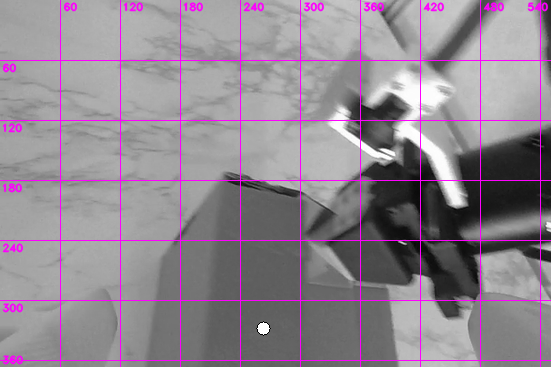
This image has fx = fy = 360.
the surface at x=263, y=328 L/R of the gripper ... left
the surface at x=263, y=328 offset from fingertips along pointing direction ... 4.9 cm
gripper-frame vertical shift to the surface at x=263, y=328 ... 6.5 cm down
